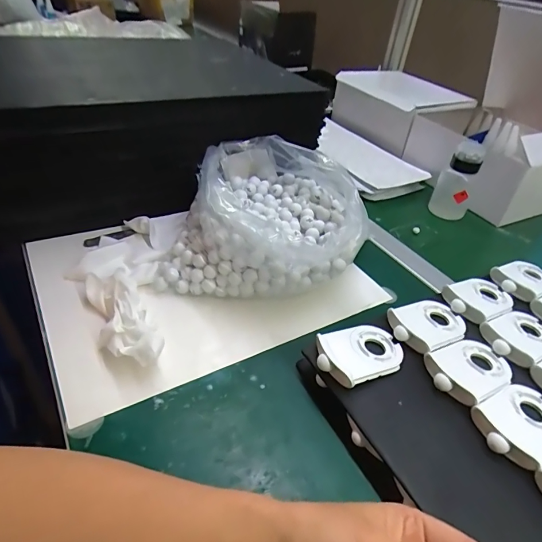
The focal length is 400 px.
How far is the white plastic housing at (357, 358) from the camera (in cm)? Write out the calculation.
Edge pixels: (317, 358), (403, 357)
Actual span ≈ 8.1 cm
Apparent span = sqrt((403 - 317)^2 + (358 - 357)^2) = 86 px
Depth = focal length * actual span / apparent span = 400 * 8.1 / 86 = 37.7 cm
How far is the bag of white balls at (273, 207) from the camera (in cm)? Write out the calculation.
Edge pixels: (177, 238), (366, 238)
Actual span ≈ 23.7 cm
Apparent span = 366 - 177 = 189 px
Depth = focal length * actual span / apparent span = 400 * 23.7 / 189 = 50.2 cm
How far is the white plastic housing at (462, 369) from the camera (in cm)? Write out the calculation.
Edge pixels: (438, 389), (502, 357)
Actual span ≈ 6.6 cm
Apparent span = sqrt((502 - 438)^2 + (389 - 357)^2) = 72 px
Depth = focal length * actual span / apparent span = 400 * 6.6 / 72 = 36.7 cm
